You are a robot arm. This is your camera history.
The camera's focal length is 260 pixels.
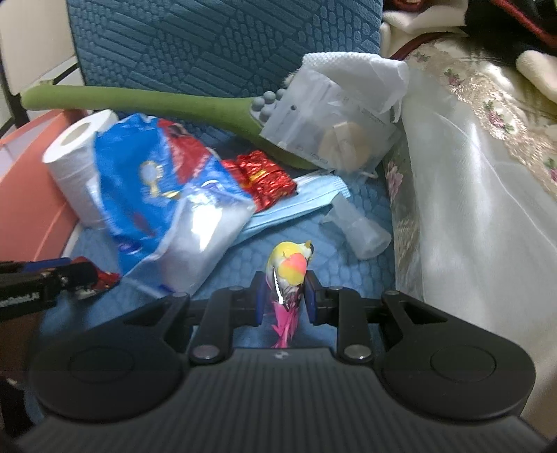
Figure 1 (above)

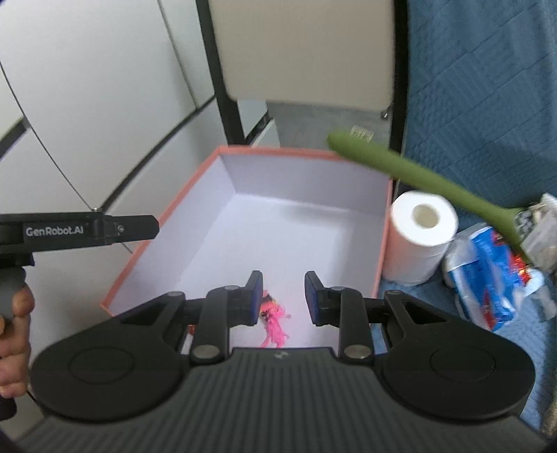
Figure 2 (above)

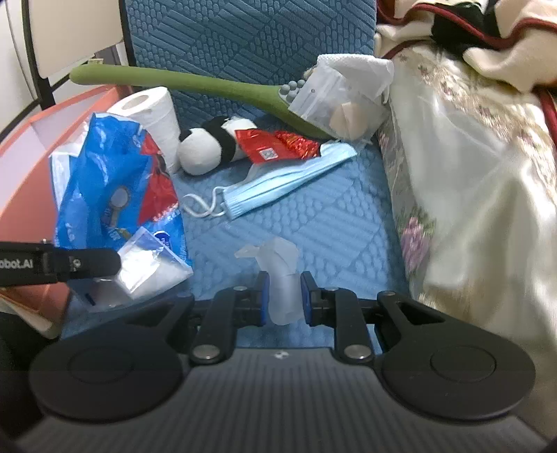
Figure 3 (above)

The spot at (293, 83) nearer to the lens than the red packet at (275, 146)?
no

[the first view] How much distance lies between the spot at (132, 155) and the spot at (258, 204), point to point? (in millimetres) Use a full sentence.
The estimated distance from the spot at (258, 204) to the spot at (132, 155) is 106 millimeters.

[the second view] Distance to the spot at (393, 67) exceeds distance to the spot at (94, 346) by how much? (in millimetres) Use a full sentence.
The offset in depth of the spot at (393, 67) relative to the spot at (94, 346) is 227 millimeters.

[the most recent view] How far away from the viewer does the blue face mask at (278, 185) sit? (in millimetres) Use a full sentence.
Relative to the camera, the blue face mask at (278, 185) sits at a depth of 271 millimeters.

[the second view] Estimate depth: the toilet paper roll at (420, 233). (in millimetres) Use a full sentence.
By my estimate, the toilet paper roll at (420, 233) is 279 millimeters from the camera.

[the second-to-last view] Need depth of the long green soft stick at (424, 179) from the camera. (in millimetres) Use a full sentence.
The estimated depth of the long green soft stick at (424, 179) from the camera is 310 millimeters.

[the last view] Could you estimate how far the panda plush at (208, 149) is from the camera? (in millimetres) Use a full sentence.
The distance between the camera and the panda plush at (208, 149) comes out to 293 millimeters.

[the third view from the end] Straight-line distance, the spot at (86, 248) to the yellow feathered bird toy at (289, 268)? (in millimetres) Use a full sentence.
From the spot at (86, 248) to the yellow feathered bird toy at (289, 268) it is 242 millimeters.

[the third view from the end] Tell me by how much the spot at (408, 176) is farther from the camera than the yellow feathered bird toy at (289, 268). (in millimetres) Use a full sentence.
Taking the yellow feathered bird toy at (289, 268) as the reference, the spot at (408, 176) is farther away by 48 millimeters.

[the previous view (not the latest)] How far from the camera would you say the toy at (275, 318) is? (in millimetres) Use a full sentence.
In camera coordinates, the toy at (275, 318) has a depth of 332 millimeters.

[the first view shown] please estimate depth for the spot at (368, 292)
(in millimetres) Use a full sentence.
By my estimate, the spot at (368, 292) is 182 millimeters from the camera.

